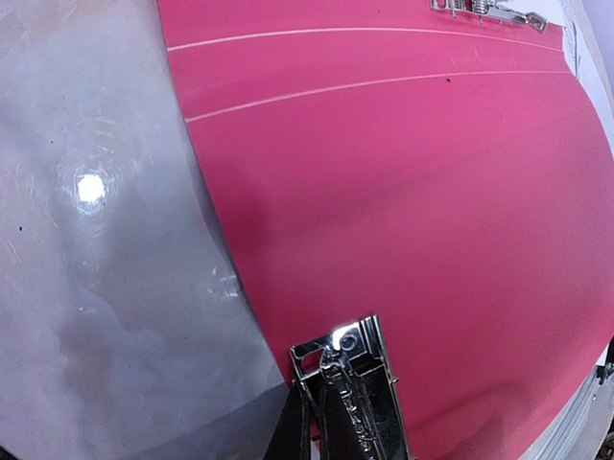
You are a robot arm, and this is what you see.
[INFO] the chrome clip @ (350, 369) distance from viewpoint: 10.4 centimeters.
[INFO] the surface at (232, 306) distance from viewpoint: 8.7 centimeters.
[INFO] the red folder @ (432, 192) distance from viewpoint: 12.3 centimeters.
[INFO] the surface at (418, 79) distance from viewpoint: 12.1 centimeters.
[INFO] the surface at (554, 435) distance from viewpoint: 23.8 centimeters.
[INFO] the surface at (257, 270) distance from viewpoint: 9.1 centimeters.
